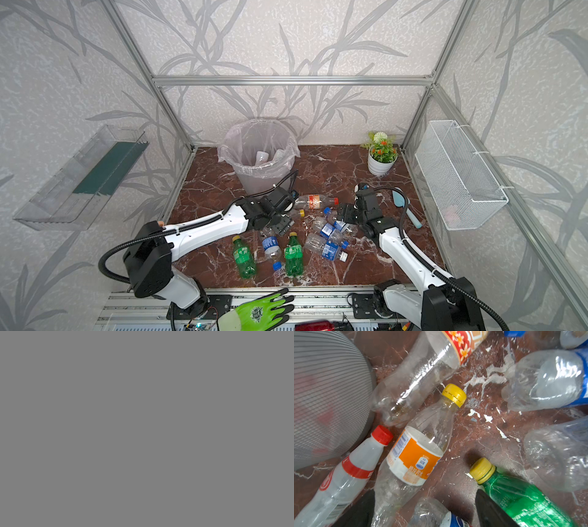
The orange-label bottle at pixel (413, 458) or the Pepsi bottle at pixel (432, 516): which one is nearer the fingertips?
The orange-label bottle.
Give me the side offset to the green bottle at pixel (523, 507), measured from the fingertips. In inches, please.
Right: 4.3 inches.
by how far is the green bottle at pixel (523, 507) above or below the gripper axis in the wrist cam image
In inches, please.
Down: 1.7 inches.
